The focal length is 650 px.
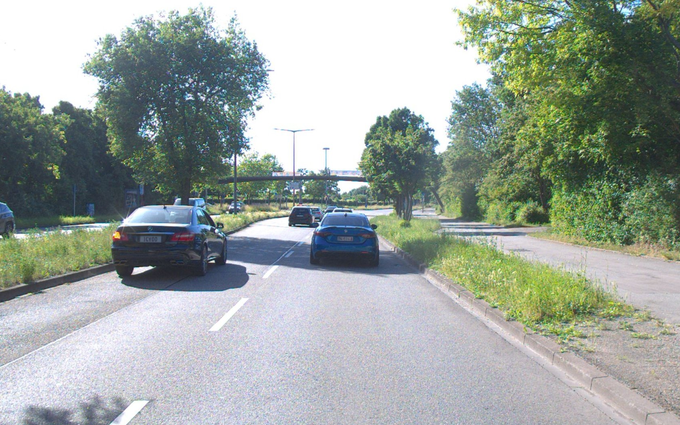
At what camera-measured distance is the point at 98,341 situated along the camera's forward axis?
7.58 meters

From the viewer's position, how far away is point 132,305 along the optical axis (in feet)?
33.0

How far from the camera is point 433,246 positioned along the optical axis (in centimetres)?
1843

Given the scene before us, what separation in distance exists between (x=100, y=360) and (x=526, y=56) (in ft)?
53.3

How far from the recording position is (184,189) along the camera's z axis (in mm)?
30632

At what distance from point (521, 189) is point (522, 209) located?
4768 millimetres

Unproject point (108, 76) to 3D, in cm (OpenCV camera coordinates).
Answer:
(-1032, -581, 2919)

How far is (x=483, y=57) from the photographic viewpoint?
2084cm

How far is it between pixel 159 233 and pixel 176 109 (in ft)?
58.8

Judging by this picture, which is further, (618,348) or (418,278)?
(418,278)

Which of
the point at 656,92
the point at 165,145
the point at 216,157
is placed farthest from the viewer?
the point at 216,157

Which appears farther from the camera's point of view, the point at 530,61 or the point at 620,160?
the point at 620,160

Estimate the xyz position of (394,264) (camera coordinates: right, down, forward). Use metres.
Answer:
(1.56, 1.42, 18.56)

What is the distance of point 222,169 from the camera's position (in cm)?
3095

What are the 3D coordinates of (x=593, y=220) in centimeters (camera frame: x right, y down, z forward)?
(901, 29, 2301)

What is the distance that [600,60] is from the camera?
17073mm

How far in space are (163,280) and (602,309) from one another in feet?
27.6

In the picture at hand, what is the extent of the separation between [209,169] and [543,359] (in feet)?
82.3

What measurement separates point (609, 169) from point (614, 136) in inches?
196

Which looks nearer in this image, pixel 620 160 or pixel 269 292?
pixel 269 292

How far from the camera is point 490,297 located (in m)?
10.3

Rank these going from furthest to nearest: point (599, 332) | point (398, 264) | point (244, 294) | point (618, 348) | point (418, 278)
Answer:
point (398, 264) → point (418, 278) → point (244, 294) → point (599, 332) → point (618, 348)

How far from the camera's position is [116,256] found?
12381mm
